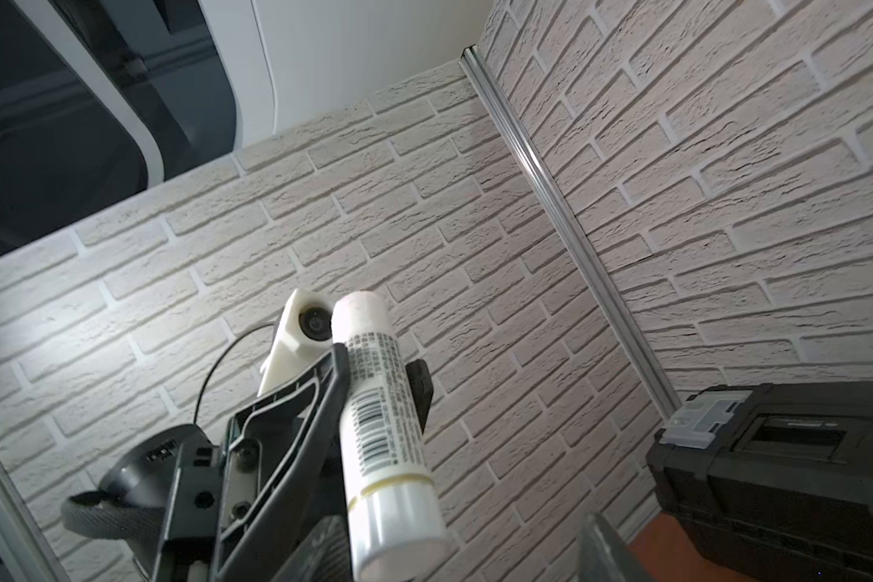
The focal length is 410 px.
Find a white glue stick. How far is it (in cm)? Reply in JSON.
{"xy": [397, 529], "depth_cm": 10.8}
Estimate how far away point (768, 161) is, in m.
0.529
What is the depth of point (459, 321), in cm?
82.2
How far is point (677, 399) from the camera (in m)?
0.907
